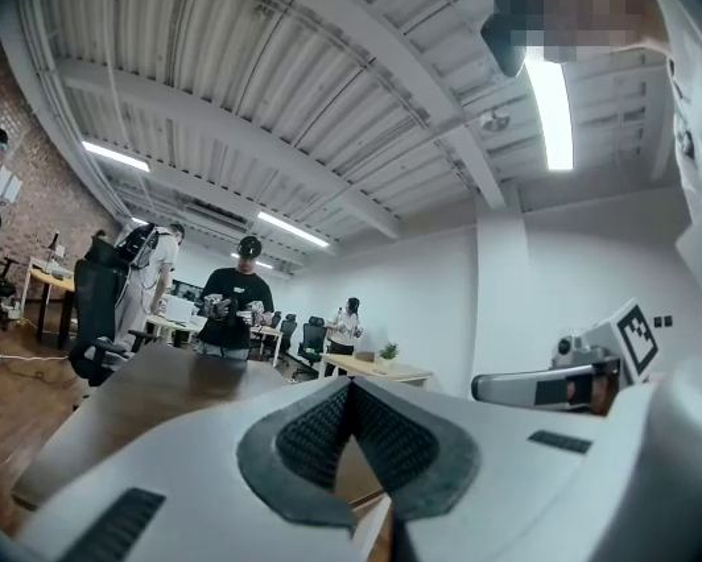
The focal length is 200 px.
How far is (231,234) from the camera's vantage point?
3960mm

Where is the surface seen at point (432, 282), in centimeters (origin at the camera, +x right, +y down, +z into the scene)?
(107.6, 2.9, 254.2)

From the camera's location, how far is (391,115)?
4.945 feet

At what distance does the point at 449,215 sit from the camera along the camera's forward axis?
2.54 meters

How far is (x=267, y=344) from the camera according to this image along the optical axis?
13.911 feet

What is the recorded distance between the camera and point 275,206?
3381 millimetres

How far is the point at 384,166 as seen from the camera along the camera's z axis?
5.668 feet

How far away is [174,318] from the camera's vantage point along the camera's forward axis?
1.69 m

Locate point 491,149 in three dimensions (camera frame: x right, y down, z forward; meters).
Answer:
(1.447, -1.339, 1.572)

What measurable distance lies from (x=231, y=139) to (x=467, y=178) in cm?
266.9

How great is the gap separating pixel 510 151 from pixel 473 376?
2301 mm

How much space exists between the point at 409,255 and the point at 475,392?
2.91 meters

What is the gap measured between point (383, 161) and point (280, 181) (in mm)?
1557

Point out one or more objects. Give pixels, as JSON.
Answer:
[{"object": "table", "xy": [122, 400]}]

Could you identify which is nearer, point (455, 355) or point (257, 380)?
point (257, 380)

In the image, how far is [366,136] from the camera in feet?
5.88

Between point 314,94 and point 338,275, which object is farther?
point 338,275
